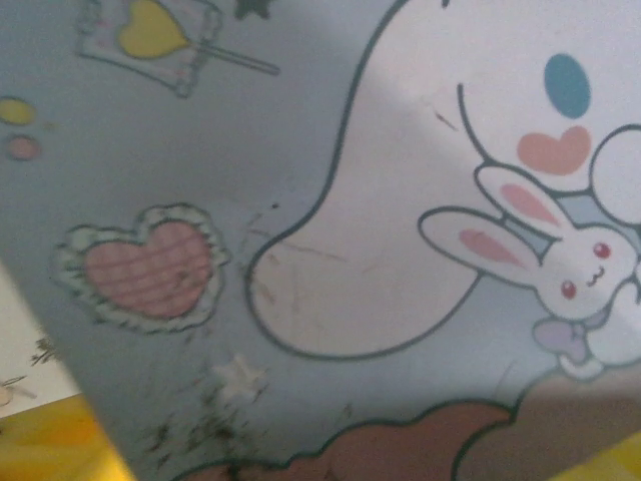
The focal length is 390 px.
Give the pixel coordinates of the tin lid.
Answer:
(331, 261)

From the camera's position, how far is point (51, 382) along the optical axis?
0.121 metres

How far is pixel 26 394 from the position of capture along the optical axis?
12.1cm
